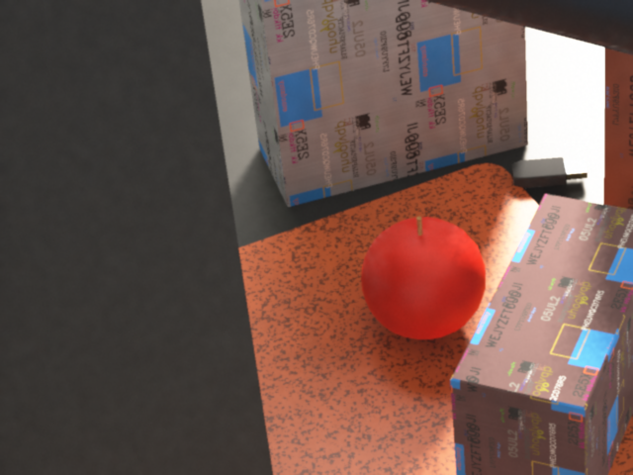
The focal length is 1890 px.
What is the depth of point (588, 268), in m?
0.868
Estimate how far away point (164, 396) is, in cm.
77.9
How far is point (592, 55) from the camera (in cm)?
114.3
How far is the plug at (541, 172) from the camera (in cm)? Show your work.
True size ~ 4.1 cm
Endpoints: (513, 175), (587, 168)
Size in pixels = sqrt((587 - 513)**2 + (175 - 168)**2) = 74 px
Depth = focal length * true size / size in pixels = 1890 * 4.1 / 74 = 104.7 cm
